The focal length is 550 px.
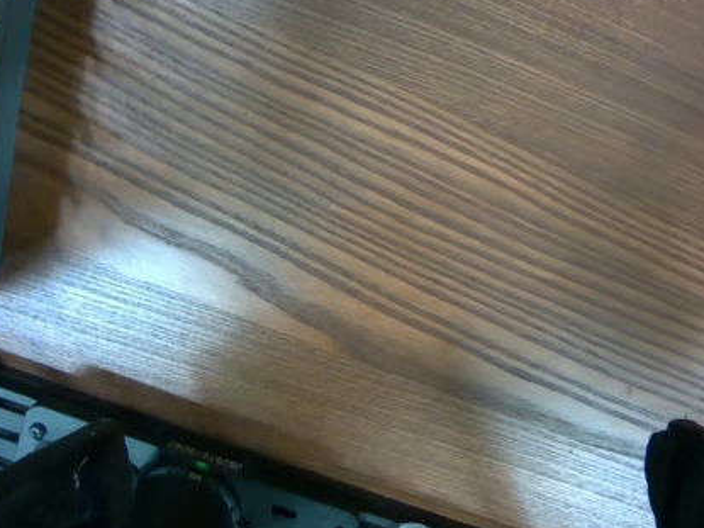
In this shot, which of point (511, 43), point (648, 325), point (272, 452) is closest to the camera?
point (511, 43)

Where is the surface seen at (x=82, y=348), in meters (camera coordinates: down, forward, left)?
(0.051, 0.343, 0.161)

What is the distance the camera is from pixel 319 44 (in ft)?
0.920

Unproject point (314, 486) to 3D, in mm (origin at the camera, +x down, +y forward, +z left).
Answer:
(136, 343, 22)

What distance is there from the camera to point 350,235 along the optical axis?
0.309 m

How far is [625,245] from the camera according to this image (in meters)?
0.298

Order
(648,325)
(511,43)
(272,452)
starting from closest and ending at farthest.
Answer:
(511,43)
(648,325)
(272,452)

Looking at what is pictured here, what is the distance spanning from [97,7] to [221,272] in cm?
14.9

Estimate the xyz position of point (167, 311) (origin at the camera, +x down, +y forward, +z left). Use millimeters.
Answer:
(28, 331, 107)

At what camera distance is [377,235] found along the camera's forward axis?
1.009 ft

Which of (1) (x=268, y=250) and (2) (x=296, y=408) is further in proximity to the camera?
(2) (x=296, y=408)

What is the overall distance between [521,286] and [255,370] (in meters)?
0.166

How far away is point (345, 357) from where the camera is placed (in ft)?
1.087

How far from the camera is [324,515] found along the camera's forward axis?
12.77 inches

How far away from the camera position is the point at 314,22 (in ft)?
0.911

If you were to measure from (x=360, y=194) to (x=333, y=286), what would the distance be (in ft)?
0.182

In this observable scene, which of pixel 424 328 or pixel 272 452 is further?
pixel 272 452

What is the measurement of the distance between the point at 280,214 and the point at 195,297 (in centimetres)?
7.2

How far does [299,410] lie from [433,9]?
0.241 meters

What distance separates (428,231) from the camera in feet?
1.000

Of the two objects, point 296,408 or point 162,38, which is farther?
point 296,408

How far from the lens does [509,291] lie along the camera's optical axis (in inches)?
12.25

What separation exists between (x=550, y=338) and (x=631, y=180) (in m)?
0.101
